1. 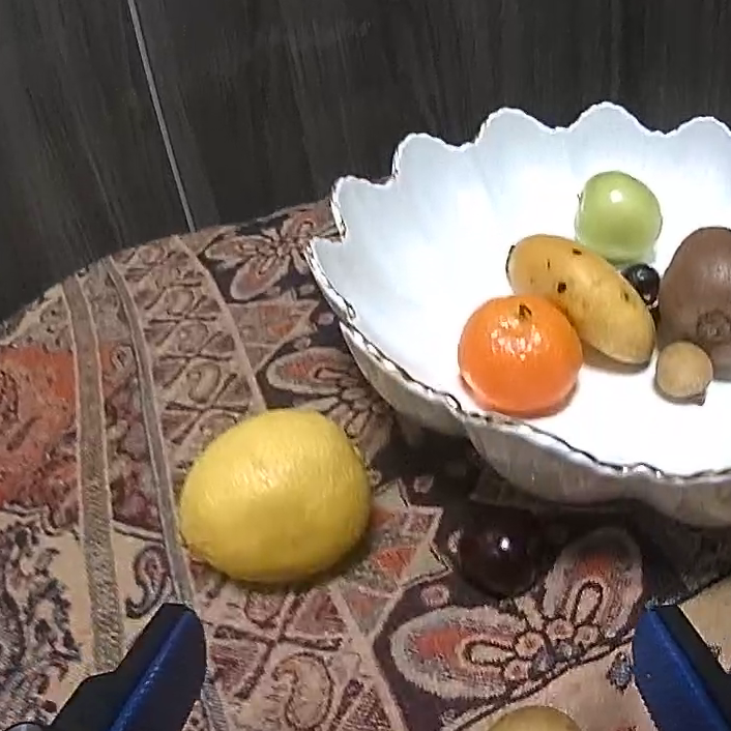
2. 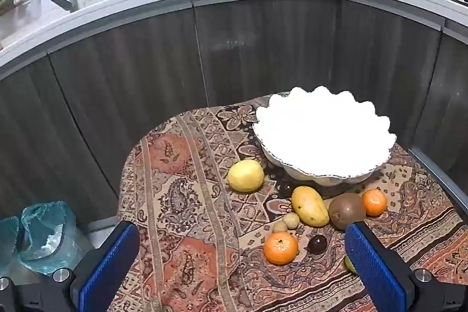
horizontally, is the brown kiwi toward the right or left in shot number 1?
right
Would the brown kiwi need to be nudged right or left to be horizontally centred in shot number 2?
left
